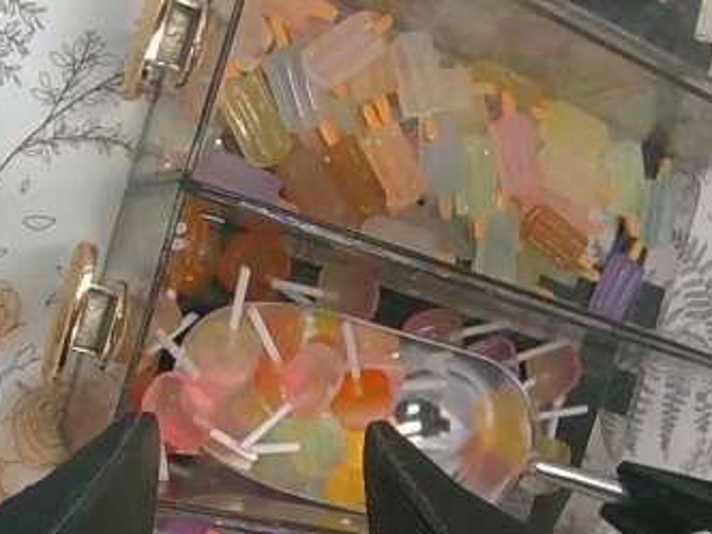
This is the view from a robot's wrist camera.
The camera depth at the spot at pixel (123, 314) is 215 mm.
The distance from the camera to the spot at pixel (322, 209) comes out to 273 mm.
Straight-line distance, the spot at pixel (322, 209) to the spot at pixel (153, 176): 65 mm.
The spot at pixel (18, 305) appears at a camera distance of 242 mm.
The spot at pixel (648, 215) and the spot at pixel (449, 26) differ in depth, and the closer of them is the spot at pixel (449, 26).
